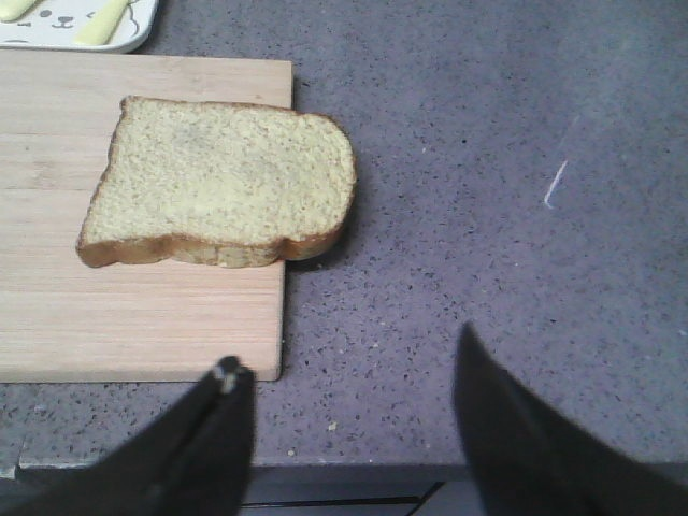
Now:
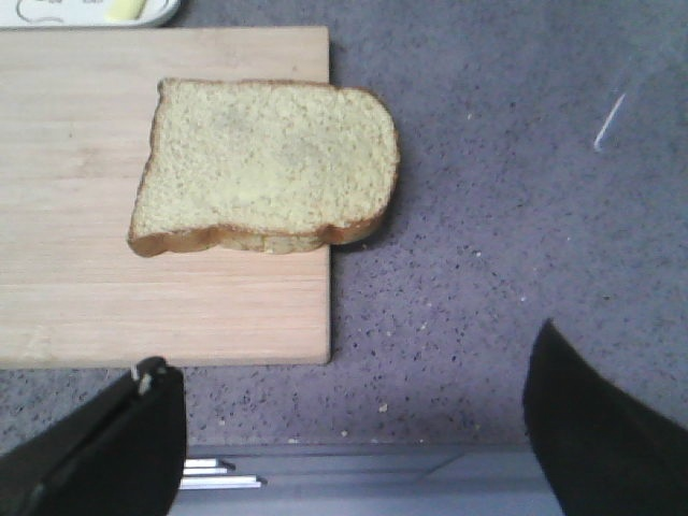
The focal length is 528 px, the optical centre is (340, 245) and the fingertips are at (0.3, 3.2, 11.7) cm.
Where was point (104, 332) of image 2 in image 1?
[44, 342]
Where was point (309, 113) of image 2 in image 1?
[269, 134]
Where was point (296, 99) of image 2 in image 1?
[257, 121]
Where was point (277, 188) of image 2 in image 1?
[235, 202]
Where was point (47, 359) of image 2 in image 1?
out of view
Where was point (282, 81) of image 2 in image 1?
[245, 104]
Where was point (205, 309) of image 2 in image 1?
[153, 320]
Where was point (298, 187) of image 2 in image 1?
[255, 202]
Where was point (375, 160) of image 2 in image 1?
[333, 180]
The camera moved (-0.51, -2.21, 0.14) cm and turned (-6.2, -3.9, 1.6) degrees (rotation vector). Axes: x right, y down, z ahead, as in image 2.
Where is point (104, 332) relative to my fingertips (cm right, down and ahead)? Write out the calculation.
Same point in image 1: (44, 342)
Lens distortion: small
Corrected for the turn = (44, 342) rotated by (6.2, 3.9, -1.6) degrees = (95, 289)
Shift in y = 289 - 332 = -43 px
Pixels from centre = 289 - 245 = 44 px
Depth = (focal length * move down - pixels from centre * move ahead) / shift = (528 * (-2.21) - 44 * 0.14) / (-43) = (-1166.88 - 6.16) / (-43) = -1173.04 / (-43) = 27.3 cm
Right of the camera = (x - centre x) * depth / focal length = (104 - 340) * 27.3 / 528 = -12.2 cm
Down from the camera = (y - centre y) * depth / focal length = (332 - 245) * 27.3 / 528 = 4.5 cm
From the fingertips = (right, down, depth) - fingertips = (-12.2, 4.5, 27.3) - (0.3, 3.2, 11.7) = (-12.5, 1.3, 15.6) cm
If I closed now, would that point be between the fingertips? no
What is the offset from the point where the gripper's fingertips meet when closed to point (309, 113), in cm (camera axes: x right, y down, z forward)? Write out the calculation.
Same point in image 1: (269, 134)
Lens distortion: small
Corrected for the turn = (269, 134) rotated by (6.2, 3.9, -1.6) degrees = (300, 75)
Shift in y = 75 - 113 = -38 px
Pixels from centre = 75 - 245 = -170 px
Depth = (focal length * move down - pixels from centre * move ahead) / shift = (528 * (-2.21) - (-170) * 0.14) / (-38) = (-1166.88 - (-23.8)) / (-38) = -1143.08 / (-38) = 30.1 cm
Right of the camera = (x - centre x) * depth / focal length = (309 - 340) * 30.1 / 528 = -1.8 cm
Down from the camera = (y - centre y) * depth / focal length = (113 - 245) * 30.1 / 528 = -7.5 cm
From the fingertips = (right, down, depth) - fingertips = (-1.8, -7.5, 30.1) - (0.3, 3.2, 11.7) = (-2.1, -10.7, 18.4) cm
If I closed now, would that point be between the fingertips? no
